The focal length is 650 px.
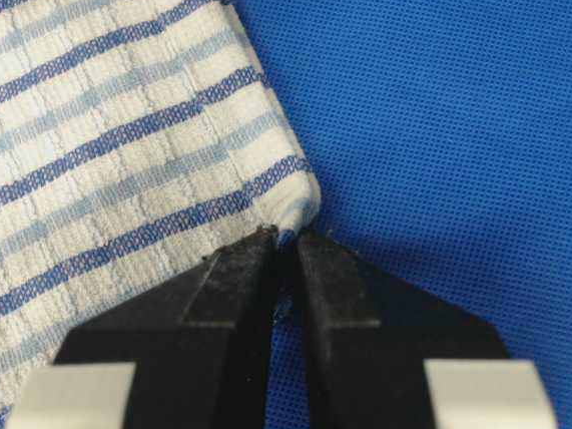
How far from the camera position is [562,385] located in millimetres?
156

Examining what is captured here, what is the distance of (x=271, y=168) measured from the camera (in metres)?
0.171

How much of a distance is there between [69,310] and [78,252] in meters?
0.015

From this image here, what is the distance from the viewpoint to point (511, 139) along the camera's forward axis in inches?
6.59

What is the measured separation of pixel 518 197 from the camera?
0.164m

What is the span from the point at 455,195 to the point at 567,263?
0.105 ft

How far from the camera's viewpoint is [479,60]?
0.565ft

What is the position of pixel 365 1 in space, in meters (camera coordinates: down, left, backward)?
(-0.058, -0.021, -0.177)

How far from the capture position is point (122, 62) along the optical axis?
17.6 cm

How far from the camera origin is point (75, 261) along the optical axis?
0.168 meters

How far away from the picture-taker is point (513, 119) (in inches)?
6.64

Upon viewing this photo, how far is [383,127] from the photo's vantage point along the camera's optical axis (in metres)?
0.169

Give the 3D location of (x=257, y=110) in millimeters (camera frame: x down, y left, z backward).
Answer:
(-28, 7, -174)

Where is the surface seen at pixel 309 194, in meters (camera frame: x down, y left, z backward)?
(-0.005, -0.006, -0.168)

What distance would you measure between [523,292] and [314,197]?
5.7 centimetres

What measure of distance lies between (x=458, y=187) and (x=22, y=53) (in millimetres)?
121

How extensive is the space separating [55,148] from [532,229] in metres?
0.125

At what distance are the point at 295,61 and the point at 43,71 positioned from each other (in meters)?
0.068
